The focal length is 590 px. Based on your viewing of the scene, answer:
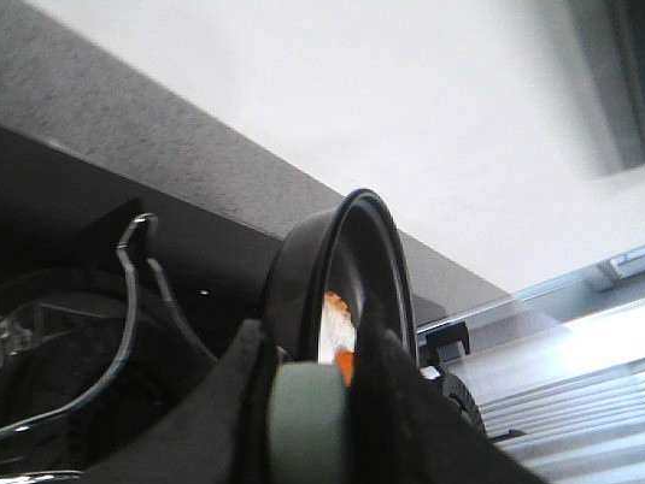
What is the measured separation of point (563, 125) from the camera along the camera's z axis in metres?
0.629

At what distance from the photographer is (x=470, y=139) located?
24.35 inches

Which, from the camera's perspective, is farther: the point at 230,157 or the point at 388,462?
the point at 230,157

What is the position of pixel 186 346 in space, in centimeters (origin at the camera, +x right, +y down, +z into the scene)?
(-7.2, 5.5, 31.2)

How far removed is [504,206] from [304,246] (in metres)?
0.678

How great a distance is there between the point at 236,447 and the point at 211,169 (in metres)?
0.426

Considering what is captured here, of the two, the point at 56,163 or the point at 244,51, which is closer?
the point at 56,163

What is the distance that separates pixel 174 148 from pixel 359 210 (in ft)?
0.833

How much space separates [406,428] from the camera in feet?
0.264

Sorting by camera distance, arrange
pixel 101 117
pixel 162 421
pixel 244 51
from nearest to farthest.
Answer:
1. pixel 162 421
2. pixel 101 117
3. pixel 244 51

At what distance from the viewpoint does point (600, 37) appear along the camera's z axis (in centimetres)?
50.3

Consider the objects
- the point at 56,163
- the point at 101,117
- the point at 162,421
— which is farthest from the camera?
the point at 101,117

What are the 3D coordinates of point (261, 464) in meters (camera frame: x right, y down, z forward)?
(-0.009, 0.033, 0.087)

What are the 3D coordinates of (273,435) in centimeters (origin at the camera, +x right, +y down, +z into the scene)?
(-0.8, 3.0, 9.3)

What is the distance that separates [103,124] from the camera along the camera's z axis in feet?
1.293

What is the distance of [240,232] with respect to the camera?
48.2 centimetres

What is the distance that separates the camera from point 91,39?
0.407m

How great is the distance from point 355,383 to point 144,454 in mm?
53

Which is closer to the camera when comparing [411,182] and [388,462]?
[388,462]

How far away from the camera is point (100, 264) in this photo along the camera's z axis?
0.306 metres

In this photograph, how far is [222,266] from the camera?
1.460 ft

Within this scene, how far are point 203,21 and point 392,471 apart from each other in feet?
1.260

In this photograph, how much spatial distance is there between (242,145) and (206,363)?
0.267 metres
